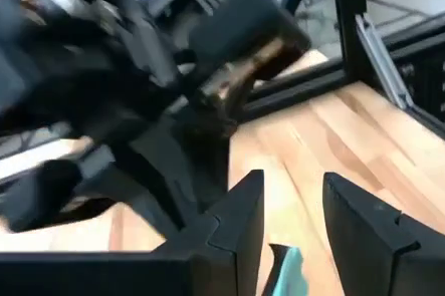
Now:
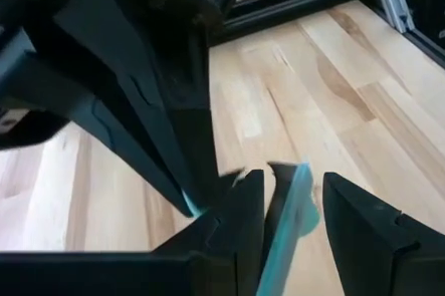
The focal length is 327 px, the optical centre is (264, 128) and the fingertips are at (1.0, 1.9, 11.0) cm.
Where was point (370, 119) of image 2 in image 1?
[379, 189]
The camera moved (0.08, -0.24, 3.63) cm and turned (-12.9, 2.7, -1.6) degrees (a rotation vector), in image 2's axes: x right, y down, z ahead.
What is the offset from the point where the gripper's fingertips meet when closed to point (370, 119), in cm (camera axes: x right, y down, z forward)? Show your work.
In image 1: (379, 189)
Lens distortion: small, but the shift is too small to rely on once the turn is undone
Depth by eye ≈ 32.7 cm
Right of the camera = (x - centre x) · depth / focal length = (370 - 264) · 32.7 / 327 = 10.6 cm
Down from the camera = (y - centre y) · depth / focal length = (119 - 128) · 32.7 / 327 = -0.9 cm
From the fingertips = (right, down, depth) - fingertips = (10.6, -0.9, 32.7) - (1.0, 1.9, 11.0) = (9.6, -2.8, 21.7) cm
Would the fingertips close on that exact spot? no
